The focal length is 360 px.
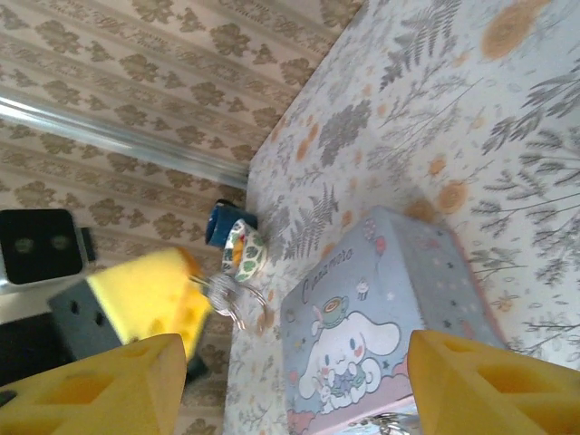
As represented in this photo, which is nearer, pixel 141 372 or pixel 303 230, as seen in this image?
pixel 141 372

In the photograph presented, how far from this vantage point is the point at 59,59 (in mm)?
659

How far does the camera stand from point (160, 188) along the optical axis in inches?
33.54

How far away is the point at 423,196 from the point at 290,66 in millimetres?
446

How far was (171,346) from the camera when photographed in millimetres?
86

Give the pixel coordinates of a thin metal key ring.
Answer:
(227,296)

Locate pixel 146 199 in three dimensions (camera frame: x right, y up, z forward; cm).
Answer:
(-34.1, 4.1, 82.3)

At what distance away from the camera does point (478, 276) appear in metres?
0.26

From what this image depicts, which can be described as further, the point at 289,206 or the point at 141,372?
the point at 289,206

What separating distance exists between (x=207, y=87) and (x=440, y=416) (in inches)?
28.96

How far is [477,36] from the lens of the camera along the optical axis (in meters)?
0.31

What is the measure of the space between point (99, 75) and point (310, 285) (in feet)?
2.11

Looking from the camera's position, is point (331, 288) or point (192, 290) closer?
point (192, 290)

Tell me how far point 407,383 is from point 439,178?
18.6cm

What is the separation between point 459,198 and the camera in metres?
0.29

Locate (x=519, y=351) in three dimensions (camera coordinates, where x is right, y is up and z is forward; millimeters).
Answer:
(142, -84, 218)

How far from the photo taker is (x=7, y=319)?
0.17 metres

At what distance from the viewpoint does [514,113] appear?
262mm
